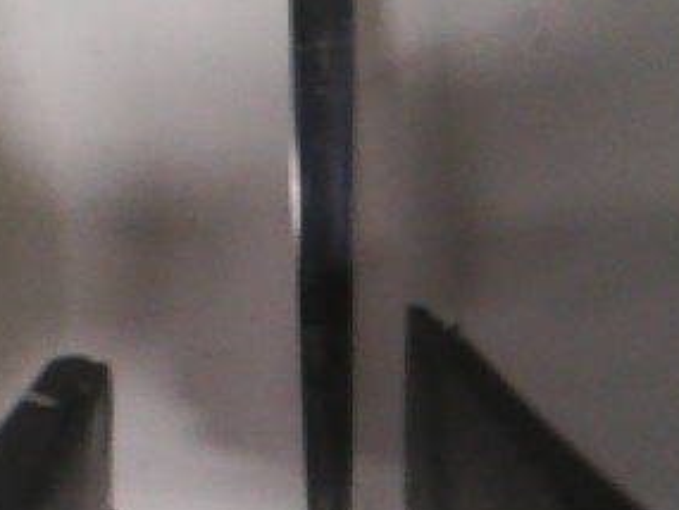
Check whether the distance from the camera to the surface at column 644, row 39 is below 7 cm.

no

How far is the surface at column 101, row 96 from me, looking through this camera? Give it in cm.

roughly 13.6 cm

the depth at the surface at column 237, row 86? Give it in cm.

roughly 13.5 cm

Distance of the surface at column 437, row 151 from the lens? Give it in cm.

roughly 13.6 cm

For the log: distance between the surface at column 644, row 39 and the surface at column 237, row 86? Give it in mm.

roughly 46 mm

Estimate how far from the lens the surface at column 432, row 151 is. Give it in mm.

roughly 136 mm

